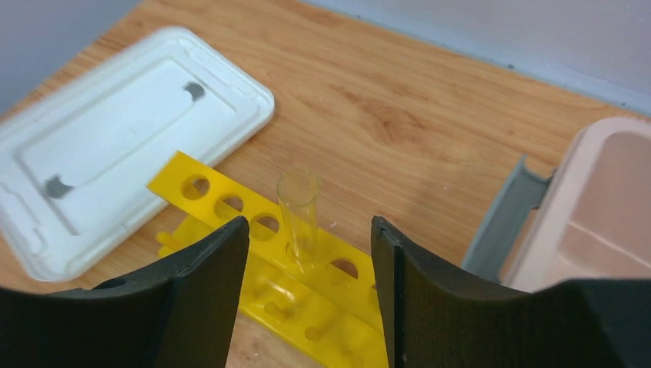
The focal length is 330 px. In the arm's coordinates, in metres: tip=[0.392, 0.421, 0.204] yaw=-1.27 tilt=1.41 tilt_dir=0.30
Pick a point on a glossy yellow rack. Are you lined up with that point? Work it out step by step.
Glossy yellow rack: pixel (312, 303)
Going straight down, the gripper lands at: (316, 275)
Gap right in the image ~ -0.007 m
Gap up in the image ~ -0.003 m
Image right, in the arm's axes = (cos(yaw), sin(yaw)) = (cos(-1.27), sin(-1.27)) = (0.296, -0.955)
Image up, in the arm's axes = (-sin(yaw), cos(yaw)) = (0.955, 0.296)
Move = gap right * image right + gap up * image up = -0.007 * (0.296, -0.955) + (-0.003) * (0.955, 0.296) = (-0.005, 0.006) m
Target = tip + move = (0.392, 0.421) + (-0.005, 0.006) = (0.387, 0.427) m
Length of the move = sqrt((-0.005)**2 + 0.006**2) = 0.008 m
Lined up (within 0.02 m)? 0.008 < 0.02, so yes
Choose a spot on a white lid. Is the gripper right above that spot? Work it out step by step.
White lid: pixel (166, 101)
Going straight down, the gripper lands at: (316, 275)
Gap right in the image ~ -0.191 m
Gap up in the image ~ 0.233 m
Image right, in the arm's axes = (cos(yaw), sin(yaw)) = (cos(-1.27), sin(-1.27)) = (0.296, -0.955)
Image up, in the arm's axes = (-sin(yaw), cos(yaw)) = (0.955, 0.296)
Move = gap right * image right + gap up * image up = -0.191 * (0.296, -0.955) + 0.233 * (0.955, 0.296) = (0.166, 0.251) m
Target = tip + move = (0.392, 0.421) + (0.166, 0.251) = (0.558, 0.672) m
Length of the move = sqrt(0.166**2 + 0.251**2) = 0.301 m
Lined up (within 0.02 m)? 0.301 >= 0.02, so no
